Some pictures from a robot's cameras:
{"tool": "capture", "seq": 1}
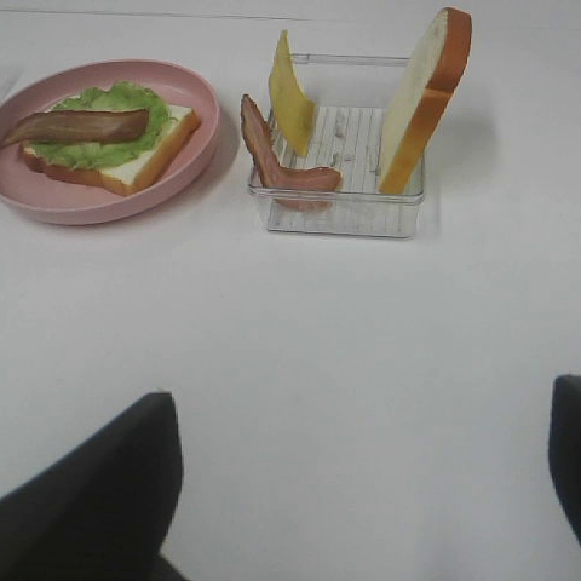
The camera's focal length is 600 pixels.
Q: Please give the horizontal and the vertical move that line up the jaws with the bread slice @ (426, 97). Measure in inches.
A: right by 2.3 / up by 1.2
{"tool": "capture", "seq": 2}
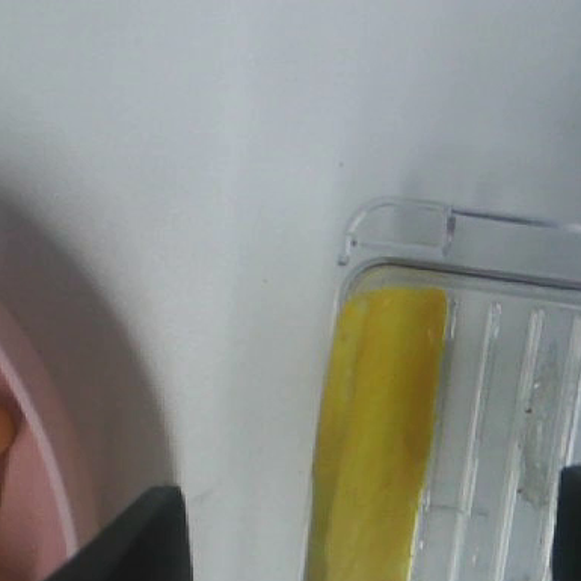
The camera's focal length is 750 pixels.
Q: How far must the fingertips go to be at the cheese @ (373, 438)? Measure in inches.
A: 2.6
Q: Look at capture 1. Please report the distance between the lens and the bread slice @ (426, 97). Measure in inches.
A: 17.0
